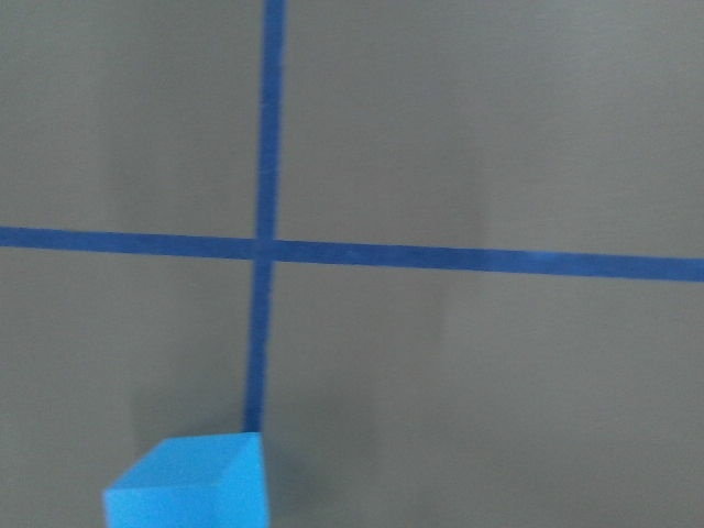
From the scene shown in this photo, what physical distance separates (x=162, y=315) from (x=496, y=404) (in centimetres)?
16.6

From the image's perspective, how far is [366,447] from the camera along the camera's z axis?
0.24 m

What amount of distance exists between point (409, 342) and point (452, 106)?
10.9cm

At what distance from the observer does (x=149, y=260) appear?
247 mm

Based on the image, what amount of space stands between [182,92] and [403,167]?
109 millimetres

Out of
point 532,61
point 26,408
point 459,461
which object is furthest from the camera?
point 26,408

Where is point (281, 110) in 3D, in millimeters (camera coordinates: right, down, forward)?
(-33, -70, 234)

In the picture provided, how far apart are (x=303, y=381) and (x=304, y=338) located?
0.02 meters

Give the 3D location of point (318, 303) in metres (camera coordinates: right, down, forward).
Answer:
(-0.016, 0.019, 0.240)

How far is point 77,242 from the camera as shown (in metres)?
0.25

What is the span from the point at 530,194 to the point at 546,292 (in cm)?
4.4

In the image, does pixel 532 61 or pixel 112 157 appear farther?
pixel 112 157

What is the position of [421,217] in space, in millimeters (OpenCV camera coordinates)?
(32, -20, 231)

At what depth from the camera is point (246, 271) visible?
24.2 cm

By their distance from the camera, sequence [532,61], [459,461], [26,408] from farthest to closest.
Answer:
[26,408] → [459,461] → [532,61]

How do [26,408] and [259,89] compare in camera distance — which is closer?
[259,89]

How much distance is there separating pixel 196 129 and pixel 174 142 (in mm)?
13

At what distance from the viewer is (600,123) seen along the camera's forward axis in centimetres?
21.9

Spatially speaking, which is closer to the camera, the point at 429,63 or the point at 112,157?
the point at 429,63

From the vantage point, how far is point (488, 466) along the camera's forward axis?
239 mm

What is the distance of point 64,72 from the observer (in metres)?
0.24

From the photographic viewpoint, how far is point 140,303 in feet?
0.82

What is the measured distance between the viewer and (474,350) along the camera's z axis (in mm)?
234
